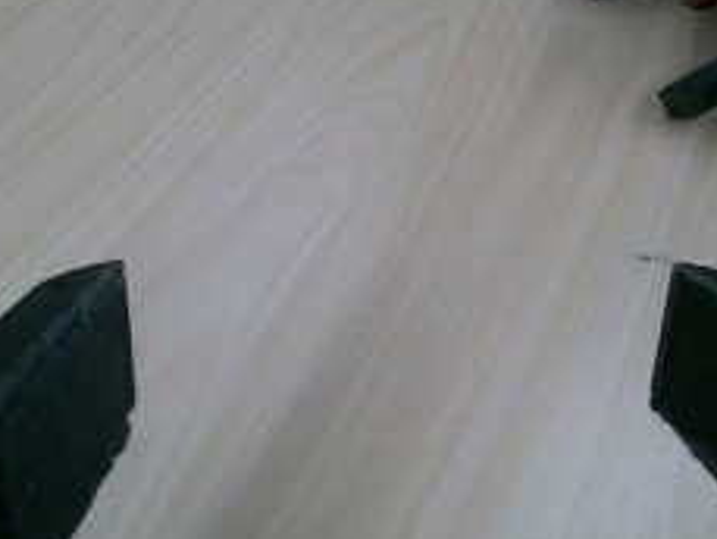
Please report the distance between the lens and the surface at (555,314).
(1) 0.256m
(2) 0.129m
1
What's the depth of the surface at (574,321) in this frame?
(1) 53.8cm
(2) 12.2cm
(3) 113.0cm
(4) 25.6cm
4
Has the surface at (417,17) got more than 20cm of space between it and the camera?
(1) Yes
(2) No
1
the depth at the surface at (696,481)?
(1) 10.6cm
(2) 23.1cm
2
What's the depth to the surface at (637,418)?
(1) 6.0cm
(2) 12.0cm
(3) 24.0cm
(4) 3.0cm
3
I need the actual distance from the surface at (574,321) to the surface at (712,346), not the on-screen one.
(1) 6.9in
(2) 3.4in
1
